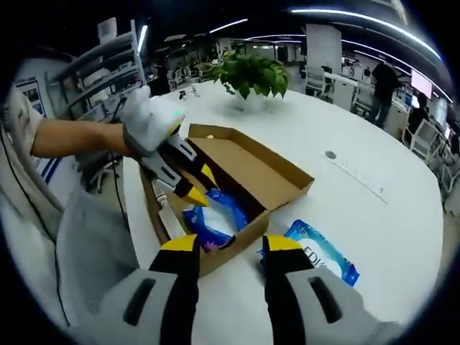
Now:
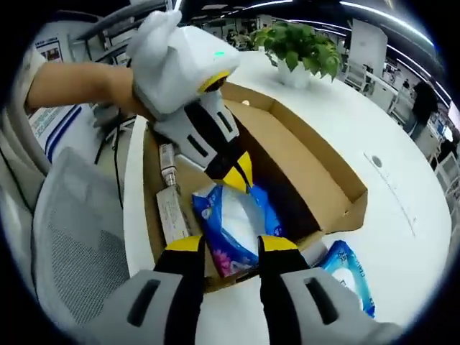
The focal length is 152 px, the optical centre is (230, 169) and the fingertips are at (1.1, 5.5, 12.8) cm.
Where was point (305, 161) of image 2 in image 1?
[258, 171]
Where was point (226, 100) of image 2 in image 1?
[193, 138]
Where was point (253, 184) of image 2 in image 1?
[221, 194]
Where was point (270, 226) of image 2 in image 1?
[239, 218]
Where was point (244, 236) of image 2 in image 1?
[220, 228]
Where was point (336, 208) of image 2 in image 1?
[283, 196]
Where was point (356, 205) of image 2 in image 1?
[302, 190]
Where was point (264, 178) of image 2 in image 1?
[227, 188]
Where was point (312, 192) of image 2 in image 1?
[259, 189]
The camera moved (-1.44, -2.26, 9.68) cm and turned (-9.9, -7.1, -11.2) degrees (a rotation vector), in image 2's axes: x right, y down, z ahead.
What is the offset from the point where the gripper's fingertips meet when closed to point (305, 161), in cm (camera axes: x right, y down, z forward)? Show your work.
Same point in image 1: (258, 171)
Lens distortion: too large to triangulate
Estimated depth ≈ 22.6 cm
Right of the camera ≈ 12.2 cm
Down from the camera ≈ -1.4 cm
Offset = (right, down, depth) - fingertips = (12.2, -1.4, 22.6) - (1.1, 5.5, 12.8) = (11.1, -6.9, 9.8) cm
Between the fingers? no
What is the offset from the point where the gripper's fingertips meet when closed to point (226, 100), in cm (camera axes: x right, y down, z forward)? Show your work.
Same point in image 1: (193, 138)
Lens distortion: small
Corrected for the turn = (193, 138) rotated by (9.9, 7.1, 11.2) degrees = (220, 105)
Disparity in x = 220 - 226 = -6 px, too small to triangulate
Estimated depth ≈ 28.5 cm
Right of the camera ≈ -0.9 cm
Down from the camera ≈ -14.0 cm
Offset = (right, down, depth) - fingertips = (-0.9, -14.0, 28.5) - (1.1, 5.5, 12.8) = (-2.0, -19.5, 15.7) cm
Between the fingers? no
